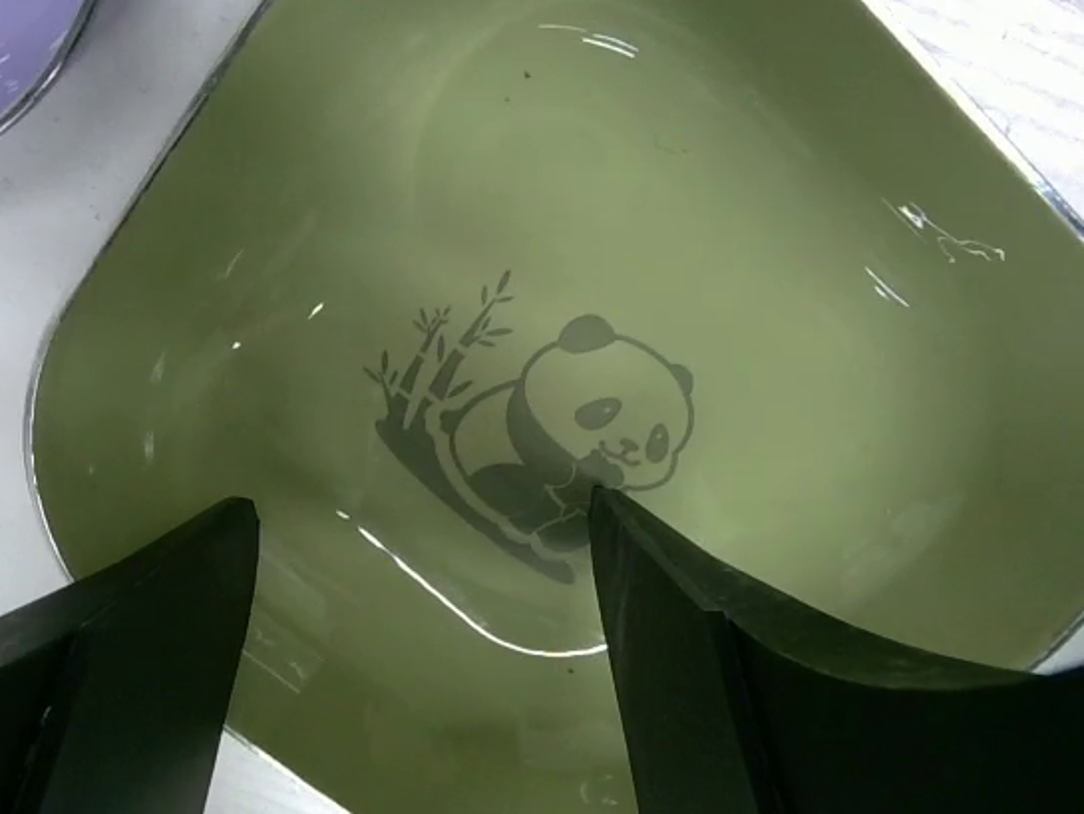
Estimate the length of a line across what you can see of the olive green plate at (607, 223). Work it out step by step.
True size ≈ 15.5 cm
Opposite edges: (256, 743), (913, 61)
Size in the image = √((913 − 256)² + (743 − 61)²) = 947 px
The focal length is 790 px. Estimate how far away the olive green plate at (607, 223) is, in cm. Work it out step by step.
Depth = focal length × true size ÷ size in the image = 790 × 15.5 ÷ 947 = 12.9 cm
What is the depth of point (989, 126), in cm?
12.1
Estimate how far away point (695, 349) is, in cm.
13.6
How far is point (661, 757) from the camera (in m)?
0.10
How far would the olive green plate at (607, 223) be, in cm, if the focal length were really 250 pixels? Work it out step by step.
Depth = focal length × true size ÷ size in the image = 250 × 15.5 ÷ 947 = 4.1 cm
